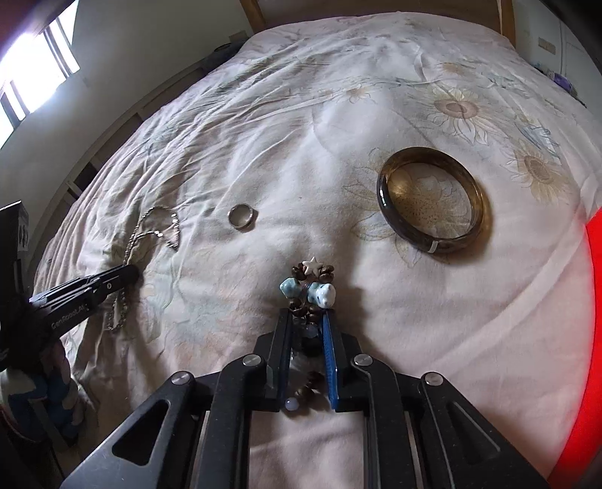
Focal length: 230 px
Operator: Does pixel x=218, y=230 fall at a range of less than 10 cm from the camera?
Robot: no
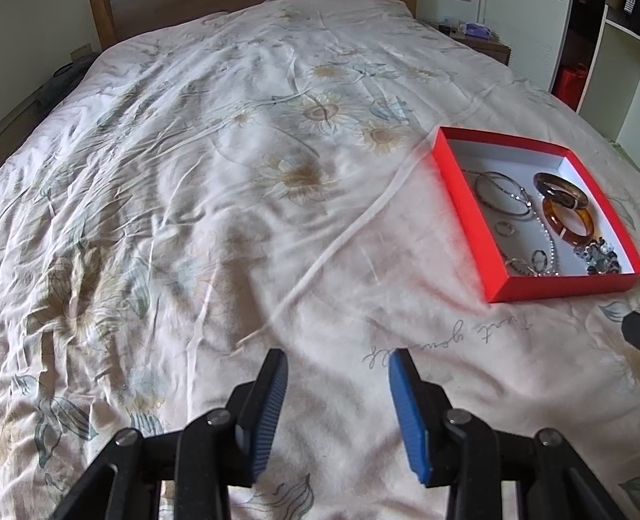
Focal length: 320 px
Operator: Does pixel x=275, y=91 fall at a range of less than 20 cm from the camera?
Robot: no
